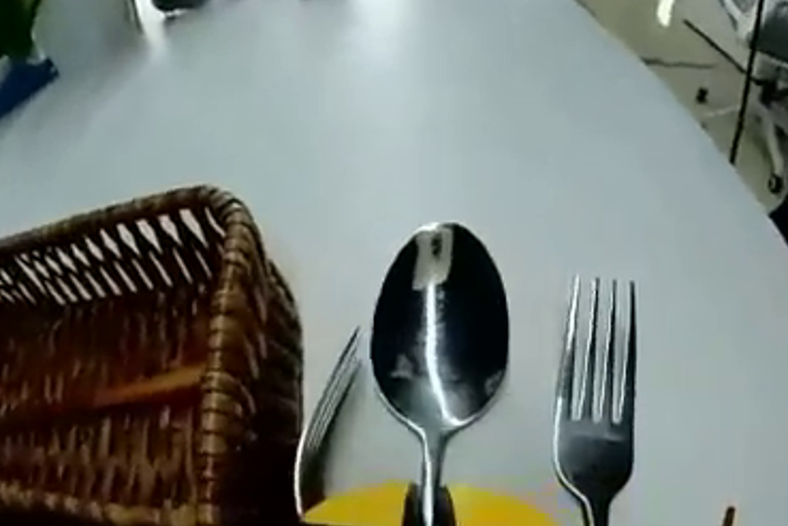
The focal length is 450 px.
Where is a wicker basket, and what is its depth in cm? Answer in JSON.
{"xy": [82, 415], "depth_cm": 12.7}
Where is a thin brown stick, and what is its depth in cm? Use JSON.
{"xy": [729, 520], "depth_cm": 10.5}
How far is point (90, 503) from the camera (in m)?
0.07
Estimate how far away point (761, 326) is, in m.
0.15
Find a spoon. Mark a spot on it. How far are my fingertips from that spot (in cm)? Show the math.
Where the fingertips would meet: at (425, 440), depth ≈ 12.4 cm
Spoon: at (438, 338), depth ≈ 12.8 cm
Ahead = object depth − fingertip depth = 12.8 − 12.4 = 0.4 cm
Right of the fingertips ≈ 0.4 cm
Down from the fingertips ≈ -3.0 cm
Straight-line distance = √(ahead² + right² + down²) = √(0.4² + 0.4² + (-3.0)²) = 3.1 cm
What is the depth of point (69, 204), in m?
0.22
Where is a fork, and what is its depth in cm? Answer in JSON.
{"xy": [594, 403], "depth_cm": 13.5}
